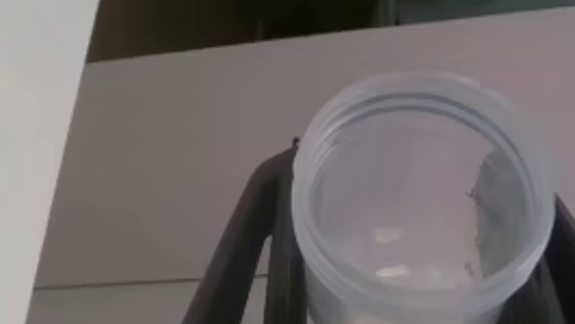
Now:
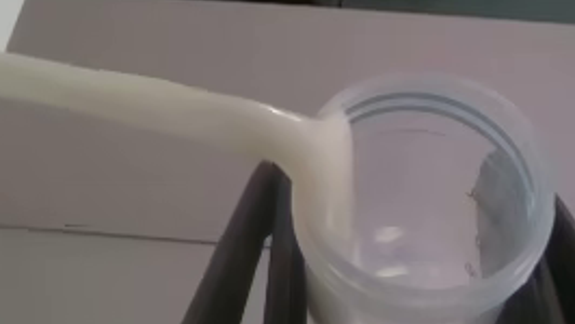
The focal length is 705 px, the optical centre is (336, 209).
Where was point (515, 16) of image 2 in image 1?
out of view
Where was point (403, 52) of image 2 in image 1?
[453, 60]
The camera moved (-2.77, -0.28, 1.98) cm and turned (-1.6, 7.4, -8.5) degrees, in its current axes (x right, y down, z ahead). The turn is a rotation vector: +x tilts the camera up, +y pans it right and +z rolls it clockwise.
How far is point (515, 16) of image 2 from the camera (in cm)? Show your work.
In image 1: out of view, so can't triangulate
Estimated depth ≈ 347.5 cm
